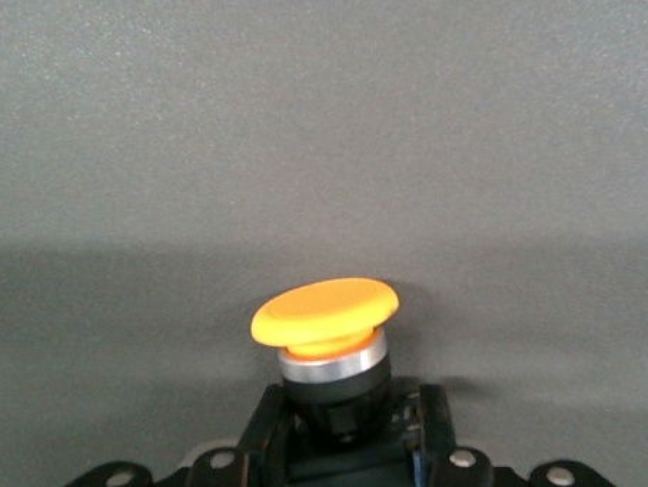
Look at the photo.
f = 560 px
the yellow-capped button camera distance:
14 cm.
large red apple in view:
False.
